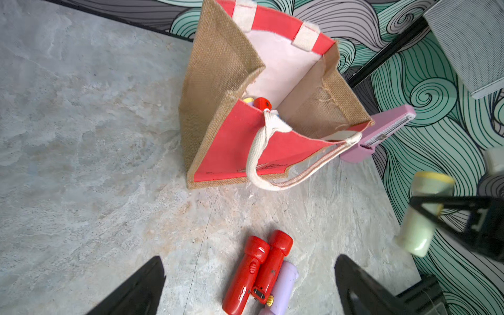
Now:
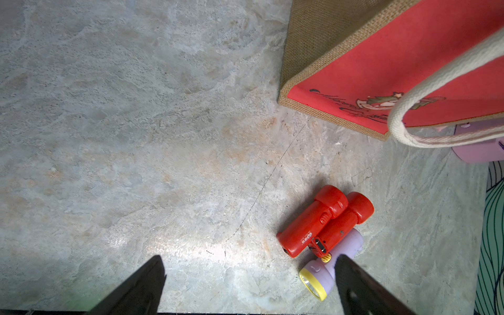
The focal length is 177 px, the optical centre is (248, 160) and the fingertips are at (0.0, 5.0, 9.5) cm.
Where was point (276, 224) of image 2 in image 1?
[218, 292]
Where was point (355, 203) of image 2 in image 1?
[277, 240]
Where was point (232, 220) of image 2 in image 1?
[174, 312]
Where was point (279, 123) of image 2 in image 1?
[194, 204]
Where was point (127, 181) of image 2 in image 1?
out of view
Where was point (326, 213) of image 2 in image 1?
[253, 263]
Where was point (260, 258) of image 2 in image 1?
out of view
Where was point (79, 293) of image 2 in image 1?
out of view
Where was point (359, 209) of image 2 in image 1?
[281, 244]
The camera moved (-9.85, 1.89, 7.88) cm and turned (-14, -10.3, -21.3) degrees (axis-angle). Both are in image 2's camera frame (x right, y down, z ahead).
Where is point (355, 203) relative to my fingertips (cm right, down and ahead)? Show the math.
In image 1: (277, 240)
Lens distortion: small
Corrected for the turn = (277, 240) rotated by (14, 10.3, 21.3) degrees = (284, 205)
Parallax in x = 284 - 355 = -71 px
Pixels from centre = 284 - 248 = 36 px
Depth = (focal length * move right - pixels from centre * move ahead) / parallax = (177 * (-9.85) - 36 * 7.88) / (-71) = (-1743.45 - 283.68) / (-71) = -2027.13 / (-71) = 28.6 cm
Right of the camera ≈ 17.4 cm
Down from the camera ≈ 6.5 cm
Offset = (right, down, depth) - fingertips = (17.4, 6.5, 28.6) - (0.0, 5.0, 9.5) = (17.4, 1.5, 19.1) cm
Between the fingers? no
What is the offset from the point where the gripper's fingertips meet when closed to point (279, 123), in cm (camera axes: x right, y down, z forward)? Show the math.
In image 1: (194, 204)
Lens distortion: small
Corrected for the turn = (194, 204) rotated by (14, 10.3, 21.3) degrees = (224, 144)
Parallax in x = 224 - 279 = -55 px
Pixels from centre = 224 - 248 = -24 px
Depth = (focal length * move right - pixels from centre * move ahead) / parallax = (177 * (-9.85) - (-24) * 7.88) / (-55) = (-1743.45 - (-189.12)) / (-55) = -1554.33 / (-55) = 28.3 cm
Right of the camera ≈ 4.9 cm
Down from the camera ≈ -5.5 cm
Offset = (right, down, depth) - fingertips = (4.9, -5.5, 28.3) - (0.0, 5.0, 9.5) = (4.9, -10.5, 18.8) cm
Between the fingers? no
